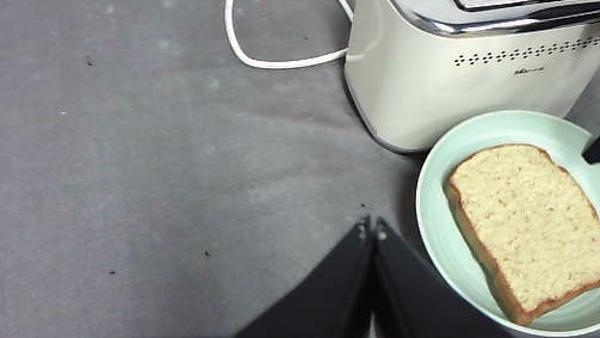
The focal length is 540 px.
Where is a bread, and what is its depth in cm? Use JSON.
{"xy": [531, 226], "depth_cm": 47.2}
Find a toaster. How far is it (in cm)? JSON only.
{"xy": [451, 47], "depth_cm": 43.3}
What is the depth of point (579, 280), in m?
0.45
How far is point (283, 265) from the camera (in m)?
0.47
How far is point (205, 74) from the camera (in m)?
0.59
